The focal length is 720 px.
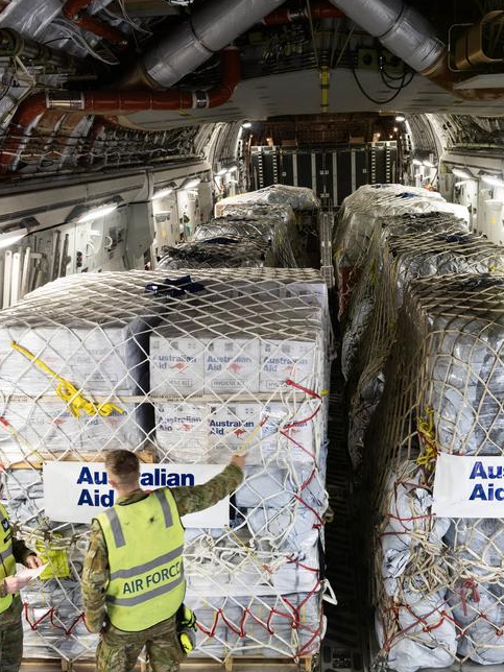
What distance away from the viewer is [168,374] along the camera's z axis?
4149mm

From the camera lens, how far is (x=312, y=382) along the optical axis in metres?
4.09

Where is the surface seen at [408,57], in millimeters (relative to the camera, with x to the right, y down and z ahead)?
(1763, -3126, 8333)

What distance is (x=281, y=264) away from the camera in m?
11.4

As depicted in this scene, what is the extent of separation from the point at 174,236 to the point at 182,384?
517 inches

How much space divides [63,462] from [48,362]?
1.95 ft

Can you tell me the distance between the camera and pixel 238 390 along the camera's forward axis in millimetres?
4122

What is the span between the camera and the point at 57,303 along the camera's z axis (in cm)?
490

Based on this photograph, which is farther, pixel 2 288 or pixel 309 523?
pixel 2 288

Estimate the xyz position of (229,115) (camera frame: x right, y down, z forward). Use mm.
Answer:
(-395, -3774, 12619)

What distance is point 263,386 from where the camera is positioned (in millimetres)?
4119

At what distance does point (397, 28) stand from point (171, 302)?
472 cm

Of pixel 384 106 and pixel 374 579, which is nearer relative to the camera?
pixel 374 579

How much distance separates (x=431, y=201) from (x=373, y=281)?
354 centimetres

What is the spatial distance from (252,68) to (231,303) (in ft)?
24.0

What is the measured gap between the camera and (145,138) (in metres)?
14.2

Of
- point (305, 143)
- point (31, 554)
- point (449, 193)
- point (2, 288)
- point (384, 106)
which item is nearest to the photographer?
point (31, 554)

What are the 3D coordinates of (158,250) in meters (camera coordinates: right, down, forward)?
(-1.94, -1.75, 15.07)

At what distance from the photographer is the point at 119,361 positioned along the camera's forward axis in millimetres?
4145

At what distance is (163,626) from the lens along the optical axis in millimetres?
3706

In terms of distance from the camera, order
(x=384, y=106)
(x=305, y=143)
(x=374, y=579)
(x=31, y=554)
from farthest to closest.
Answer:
(x=305, y=143), (x=384, y=106), (x=374, y=579), (x=31, y=554)

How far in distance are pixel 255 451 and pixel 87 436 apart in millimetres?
1004

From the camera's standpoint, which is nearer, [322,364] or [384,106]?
[322,364]
